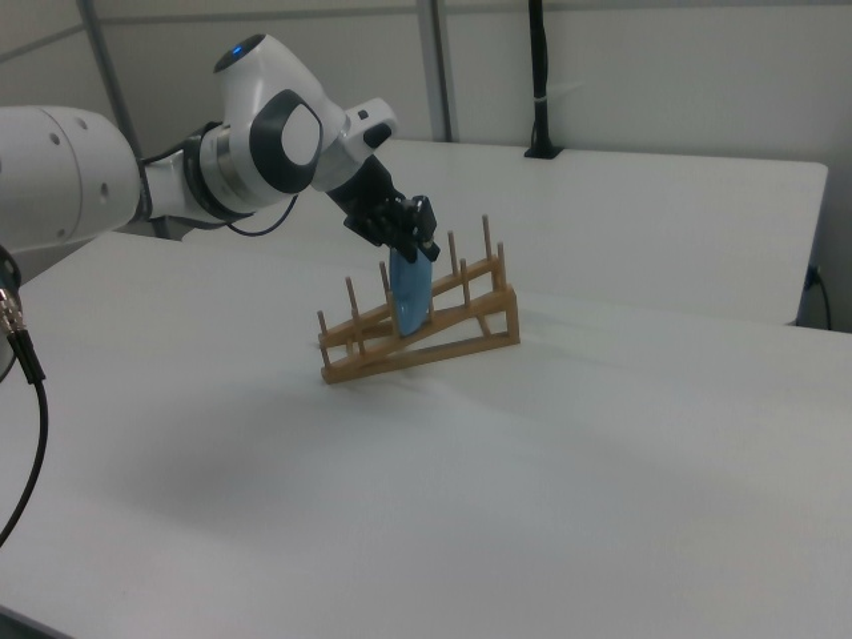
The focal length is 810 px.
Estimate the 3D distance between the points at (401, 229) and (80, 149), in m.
0.46
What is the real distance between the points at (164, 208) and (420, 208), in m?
0.30
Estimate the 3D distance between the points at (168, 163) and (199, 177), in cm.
4.0
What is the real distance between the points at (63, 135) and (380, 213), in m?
0.45
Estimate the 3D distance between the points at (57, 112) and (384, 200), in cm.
42.1
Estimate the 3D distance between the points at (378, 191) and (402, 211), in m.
0.04
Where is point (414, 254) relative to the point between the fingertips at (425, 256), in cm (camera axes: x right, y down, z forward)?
-1.4, -0.3, 1.1
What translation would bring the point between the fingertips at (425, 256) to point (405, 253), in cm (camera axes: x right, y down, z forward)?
-2.7, -0.3, -0.3
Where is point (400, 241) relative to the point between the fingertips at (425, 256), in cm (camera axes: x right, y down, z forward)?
-3.4, -1.9, -1.0
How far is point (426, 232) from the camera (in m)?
1.01
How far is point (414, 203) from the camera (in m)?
0.98
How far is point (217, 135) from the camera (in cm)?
83.8
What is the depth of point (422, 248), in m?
1.04
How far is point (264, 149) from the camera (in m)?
0.81
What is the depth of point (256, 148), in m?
0.81
